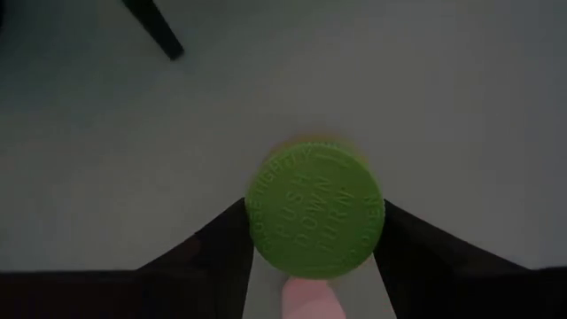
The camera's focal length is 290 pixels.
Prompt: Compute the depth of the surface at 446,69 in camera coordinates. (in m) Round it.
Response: 0.19m

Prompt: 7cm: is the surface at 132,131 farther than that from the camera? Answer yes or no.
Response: yes

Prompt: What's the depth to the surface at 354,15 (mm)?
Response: 187mm

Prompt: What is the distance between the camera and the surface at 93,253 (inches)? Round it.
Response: 7in

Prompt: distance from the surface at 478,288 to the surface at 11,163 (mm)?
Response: 230mm

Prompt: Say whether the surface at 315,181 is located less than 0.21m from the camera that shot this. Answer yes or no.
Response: yes

